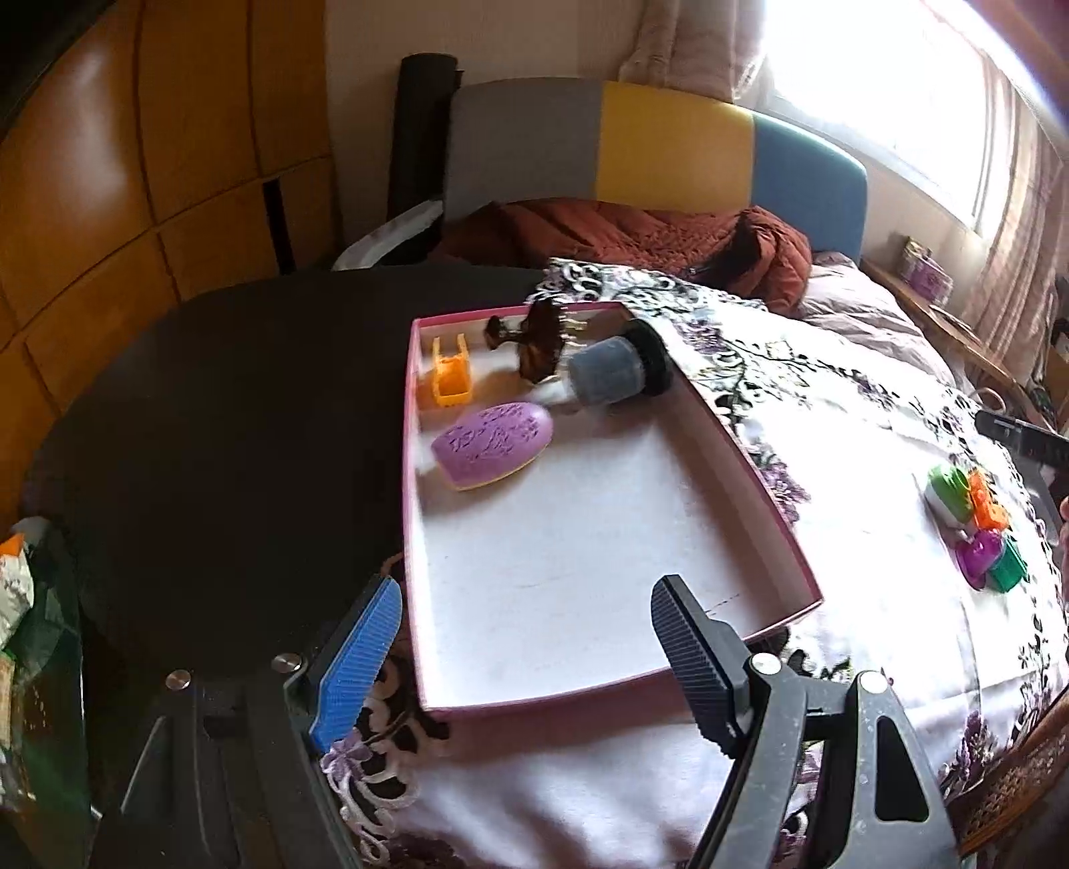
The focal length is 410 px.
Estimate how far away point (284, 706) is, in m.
0.06
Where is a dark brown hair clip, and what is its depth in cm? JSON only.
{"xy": [538, 341], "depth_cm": 26.9}
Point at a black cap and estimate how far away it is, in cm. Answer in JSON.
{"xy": [649, 357], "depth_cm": 25.0}
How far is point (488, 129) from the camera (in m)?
0.72
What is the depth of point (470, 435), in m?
0.22
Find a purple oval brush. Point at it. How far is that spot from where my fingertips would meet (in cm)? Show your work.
Where the fingertips would meet: pixel (525, 573), depth ~ 13.1 cm
Purple oval brush: pixel (495, 445), depth ~ 21.9 cm
Forward = object depth - fingertip depth = 21.9 - 13.1 = 8.8 cm
Right of the fingertips ~ -1.6 cm
Down from the fingertips ~ -4.6 cm
Distance = sqrt(forward**2 + right**2 + down**2) = sqrt(8.8**2 + (-1.6)**2 + (-4.6)**2) = 10.1 cm
